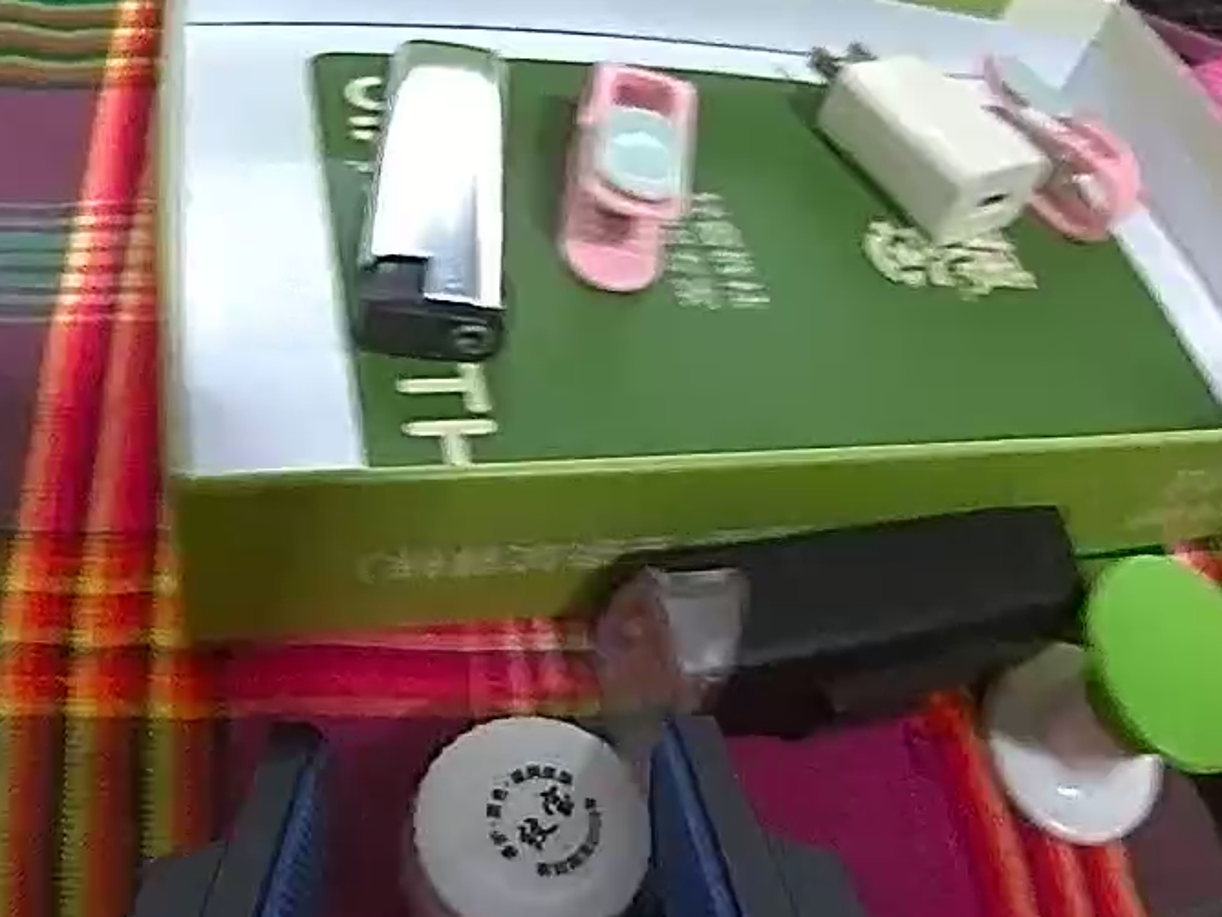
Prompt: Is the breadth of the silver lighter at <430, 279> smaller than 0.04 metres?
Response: Yes

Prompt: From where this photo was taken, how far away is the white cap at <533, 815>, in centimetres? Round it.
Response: Estimated at 12 centimetres.

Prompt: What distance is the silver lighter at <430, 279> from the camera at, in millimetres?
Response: The depth is 171 millimetres.

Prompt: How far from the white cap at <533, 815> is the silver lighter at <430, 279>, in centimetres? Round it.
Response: About 9 centimetres apart.

